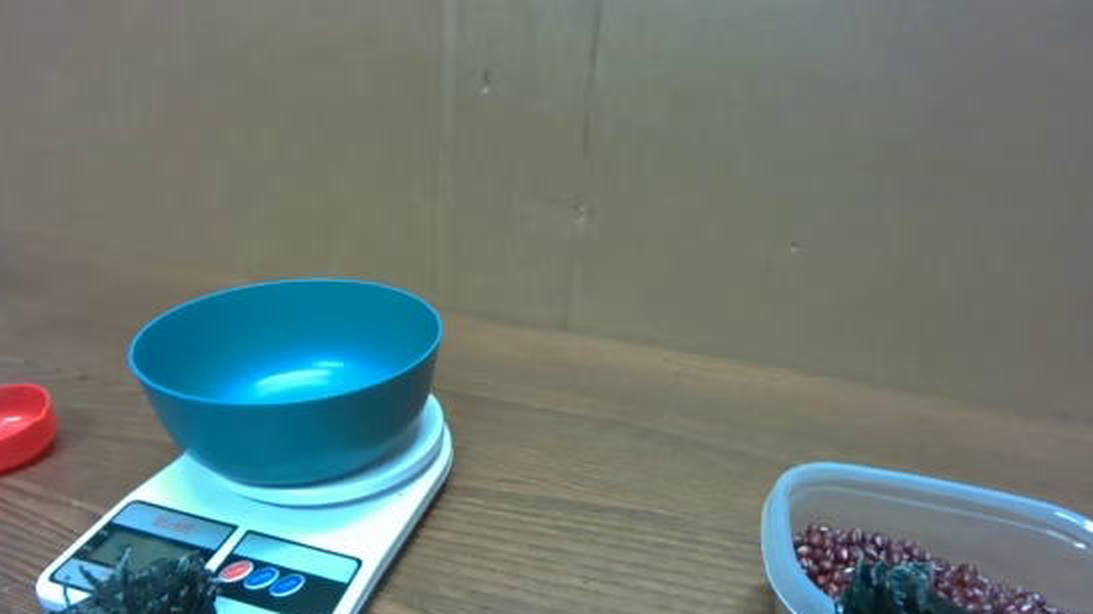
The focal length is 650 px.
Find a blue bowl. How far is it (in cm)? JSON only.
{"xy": [284, 367], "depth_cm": 44.4}
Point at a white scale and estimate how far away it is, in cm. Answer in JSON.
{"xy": [298, 547], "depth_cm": 32.9}
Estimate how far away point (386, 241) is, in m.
0.68
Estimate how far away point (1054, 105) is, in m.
0.47
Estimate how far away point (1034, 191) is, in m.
0.50
